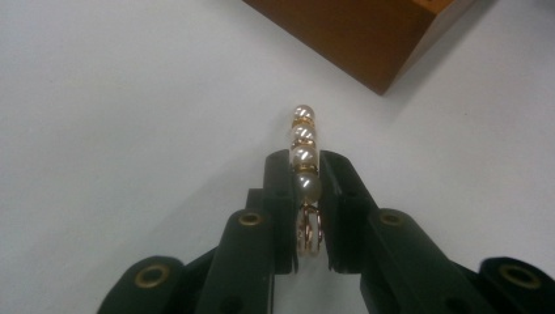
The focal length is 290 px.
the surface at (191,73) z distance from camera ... 150 mm
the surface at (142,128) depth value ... 129 mm
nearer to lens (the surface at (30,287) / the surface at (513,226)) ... The surface at (30,287)
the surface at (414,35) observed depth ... 132 mm
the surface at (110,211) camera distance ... 109 mm
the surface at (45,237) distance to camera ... 100 mm
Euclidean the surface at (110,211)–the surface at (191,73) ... 79 mm
